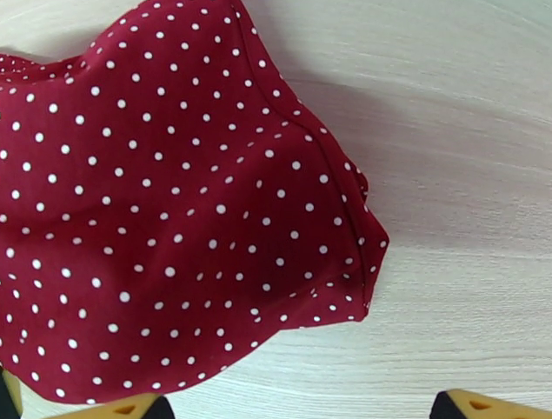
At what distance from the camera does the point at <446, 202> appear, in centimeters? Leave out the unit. 19.0
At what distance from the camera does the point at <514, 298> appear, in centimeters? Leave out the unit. 18.4
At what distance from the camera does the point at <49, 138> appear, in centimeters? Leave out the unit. 14.7
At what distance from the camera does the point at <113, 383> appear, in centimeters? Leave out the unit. 14.2
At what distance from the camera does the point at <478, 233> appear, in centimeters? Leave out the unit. 18.8
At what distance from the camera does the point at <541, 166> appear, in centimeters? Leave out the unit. 18.3
